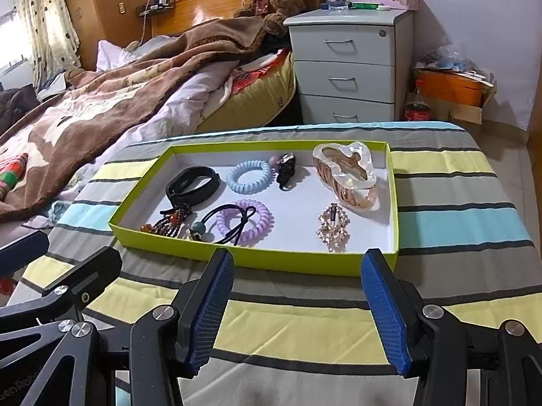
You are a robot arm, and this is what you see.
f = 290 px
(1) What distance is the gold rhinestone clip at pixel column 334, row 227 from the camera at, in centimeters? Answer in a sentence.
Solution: Seen from the camera, the gold rhinestone clip at pixel column 334, row 227 lies at a depth of 25.8 cm.
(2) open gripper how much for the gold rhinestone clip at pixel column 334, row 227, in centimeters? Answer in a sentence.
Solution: The gold rhinestone clip at pixel column 334, row 227 has a width of 3.3 cm.
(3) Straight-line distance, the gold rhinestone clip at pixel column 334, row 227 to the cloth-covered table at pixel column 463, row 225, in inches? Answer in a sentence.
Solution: The 3D distance between the gold rhinestone clip at pixel column 334, row 227 and the cloth-covered table at pixel column 463, row 225 comes to 4.9 in.
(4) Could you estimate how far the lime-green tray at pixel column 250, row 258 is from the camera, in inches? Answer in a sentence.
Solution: The z-distance from the camera to the lime-green tray at pixel column 250, row 258 is 8.9 in.
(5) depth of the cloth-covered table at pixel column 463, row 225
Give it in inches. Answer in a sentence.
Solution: From the lens, the cloth-covered table at pixel column 463, row 225 is about 9.4 in away.
